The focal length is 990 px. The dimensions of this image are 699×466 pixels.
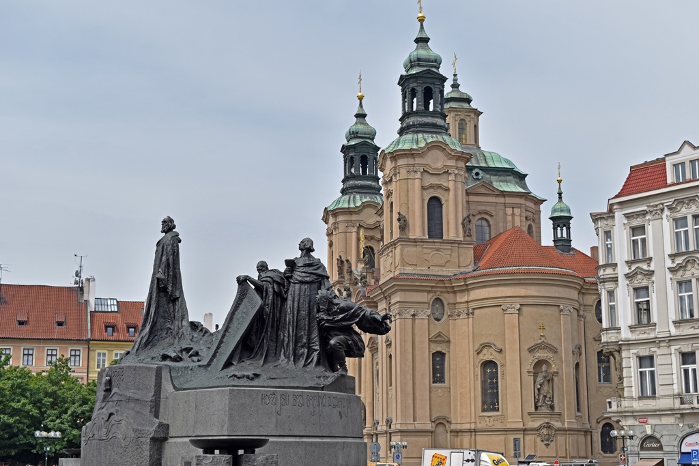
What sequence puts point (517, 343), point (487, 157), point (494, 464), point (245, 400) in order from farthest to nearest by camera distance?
point (487, 157), point (517, 343), point (494, 464), point (245, 400)

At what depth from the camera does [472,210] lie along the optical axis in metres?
68.8

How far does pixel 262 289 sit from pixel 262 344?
3.01 ft

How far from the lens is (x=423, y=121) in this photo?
61.9m

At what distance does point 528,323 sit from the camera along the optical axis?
56.2 m

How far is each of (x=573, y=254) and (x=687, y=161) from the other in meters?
33.6

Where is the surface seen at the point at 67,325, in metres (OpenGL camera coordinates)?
(-19.18, -6.28, -67.50)

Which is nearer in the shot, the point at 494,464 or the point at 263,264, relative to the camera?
the point at 263,264

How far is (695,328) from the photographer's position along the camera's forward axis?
126 ft

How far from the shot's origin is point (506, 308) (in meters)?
56.5

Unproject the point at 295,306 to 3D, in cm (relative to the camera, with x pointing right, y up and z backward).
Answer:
(-87, -119, -1611)

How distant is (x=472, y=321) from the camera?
5753 centimetres

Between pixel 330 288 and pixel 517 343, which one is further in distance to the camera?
pixel 517 343

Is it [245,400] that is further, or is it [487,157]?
[487,157]

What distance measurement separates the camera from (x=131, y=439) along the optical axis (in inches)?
582

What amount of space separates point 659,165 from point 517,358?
17183mm

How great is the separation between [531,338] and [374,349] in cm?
1179

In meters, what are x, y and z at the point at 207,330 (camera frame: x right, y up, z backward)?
(-2.40, -1.65, -16.70)

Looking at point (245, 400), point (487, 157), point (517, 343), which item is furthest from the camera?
point (487, 157)

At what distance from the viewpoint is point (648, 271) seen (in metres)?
40.3

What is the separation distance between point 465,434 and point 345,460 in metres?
42.2

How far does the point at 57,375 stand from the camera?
47.4 m

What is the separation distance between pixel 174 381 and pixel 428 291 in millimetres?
43629
